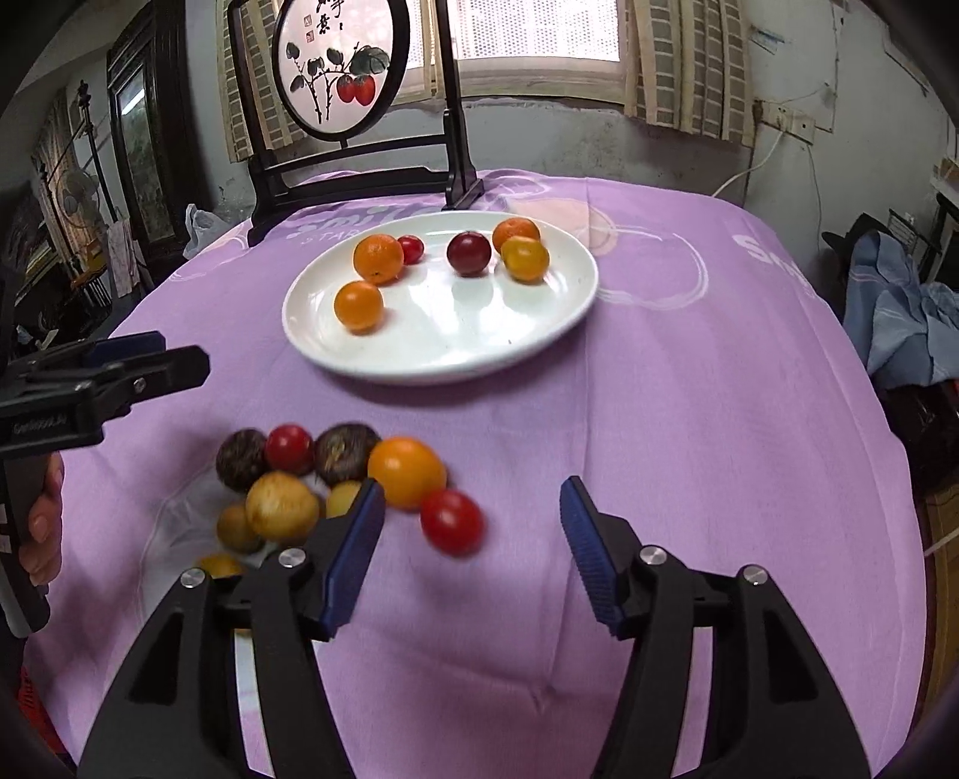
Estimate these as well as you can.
### Ignore everything else; how wide is the dark red tomato @ (451, 520)? Measure in cm. Return JSON.
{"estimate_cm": 2.8}

### How far does the dark red tomato @ (451, 520) lie from the point of view of this shot? Measure in cm. Return JSON.
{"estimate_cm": 15.0}

### Work out which of the dark brown wrinkled fruit @ (241, 464) and the white plate @ (448, 325) is closer to the camera. Return JSON.
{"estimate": "dark brown wrinkled fruit"}

### Calculate the distance from the white plate @ (448, 325) to the dark red tomato @ (451, 520). Measure in cm. Return JSON.
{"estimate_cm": 15.9}

